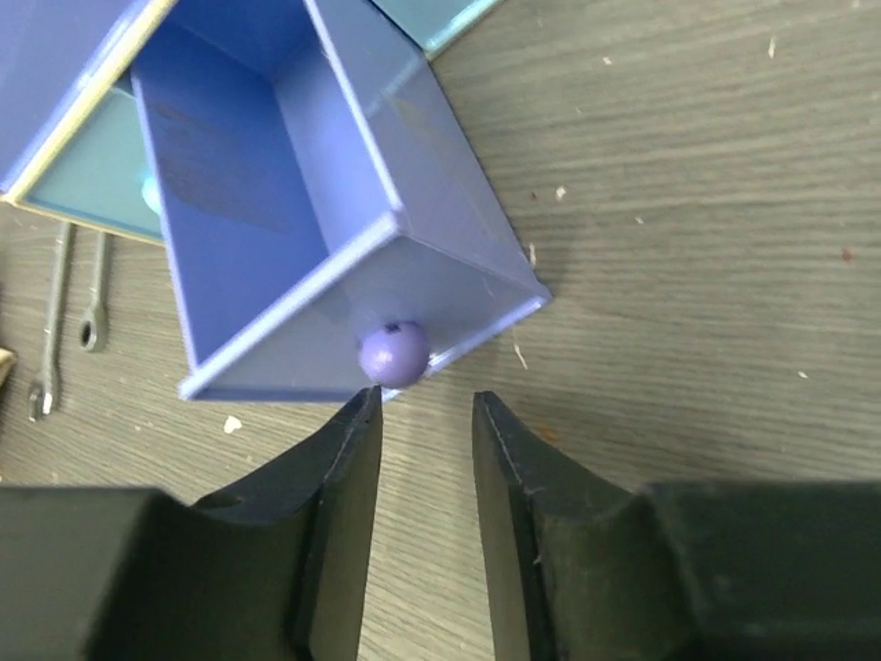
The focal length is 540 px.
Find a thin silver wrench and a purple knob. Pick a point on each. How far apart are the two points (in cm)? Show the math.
Thin silver wrench: at (92, 327), depth ≈ 31.9 cm
Purple knob: at (395, 354), depth ≈ 13.9 cm
Difference in the image plane ≈ 19.3 cm
Depth difference = 31.9 − 13.9 = 18.0 cm
Total distance = √(difference in the image plane² + depth difference²) = √(19.3² + 18.0²) = 26.4 cm
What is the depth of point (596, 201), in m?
0.158
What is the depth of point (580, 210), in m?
0.160
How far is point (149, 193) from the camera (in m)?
0.221
